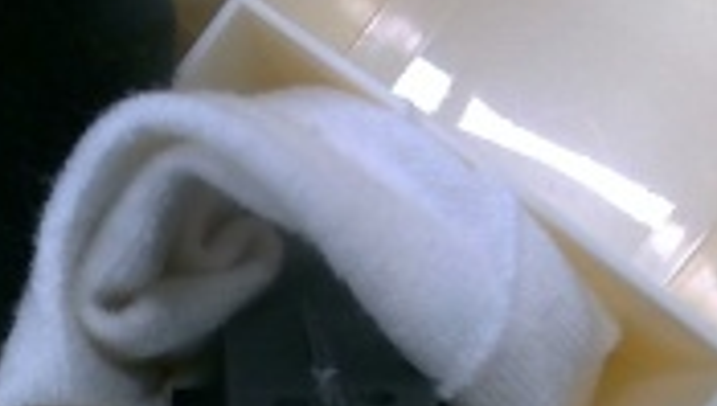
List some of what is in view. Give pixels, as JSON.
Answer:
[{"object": "white sock", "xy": [313, 235]}]

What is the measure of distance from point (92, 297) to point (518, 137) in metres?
0.075

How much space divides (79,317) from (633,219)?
0.082 meters

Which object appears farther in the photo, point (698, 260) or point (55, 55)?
point (698, 260)

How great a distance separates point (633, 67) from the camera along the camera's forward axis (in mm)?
131

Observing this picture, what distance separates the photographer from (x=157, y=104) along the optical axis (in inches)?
2.77

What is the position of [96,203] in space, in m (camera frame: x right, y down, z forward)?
(-0.021, 0.000, 0.071)

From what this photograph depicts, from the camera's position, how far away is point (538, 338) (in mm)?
76

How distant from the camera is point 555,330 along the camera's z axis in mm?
77

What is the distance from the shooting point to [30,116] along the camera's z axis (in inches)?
2.61

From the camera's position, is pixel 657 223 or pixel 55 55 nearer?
pixel 55 55

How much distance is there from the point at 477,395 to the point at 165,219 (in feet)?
0.099

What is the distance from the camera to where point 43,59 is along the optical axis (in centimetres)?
6.6

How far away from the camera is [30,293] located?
72 millimetres

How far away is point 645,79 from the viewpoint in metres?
0.131

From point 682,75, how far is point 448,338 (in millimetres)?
73

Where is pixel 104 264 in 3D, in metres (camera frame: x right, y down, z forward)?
(-0.022, 0.005, 0.074)
